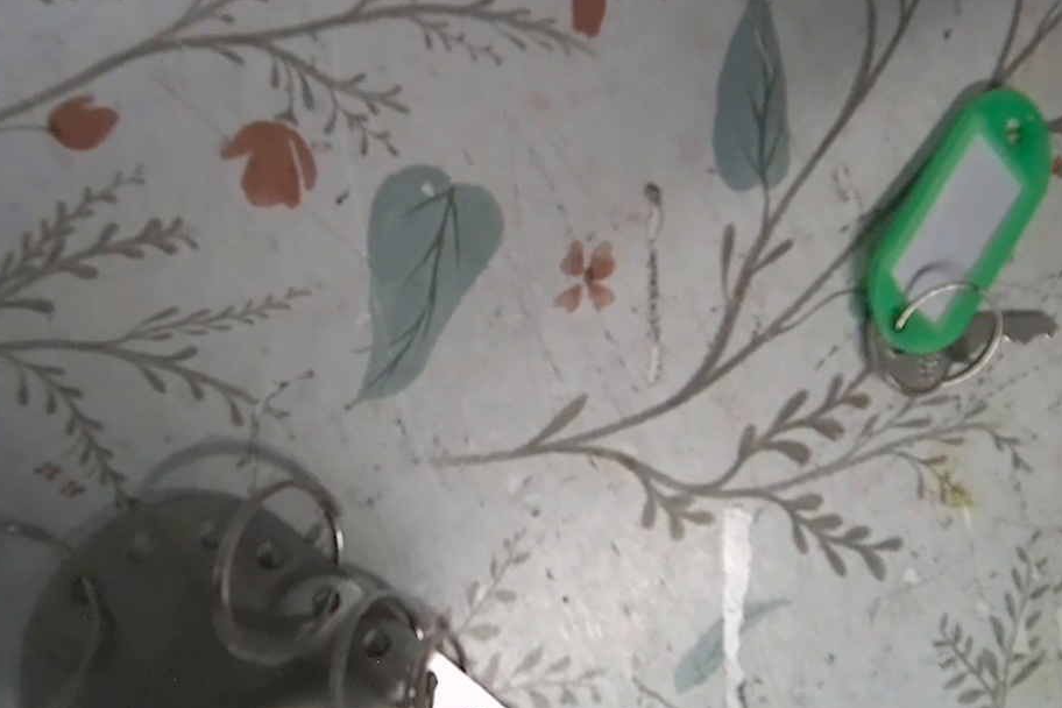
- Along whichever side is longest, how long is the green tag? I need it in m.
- Best guess, 0.05 m.
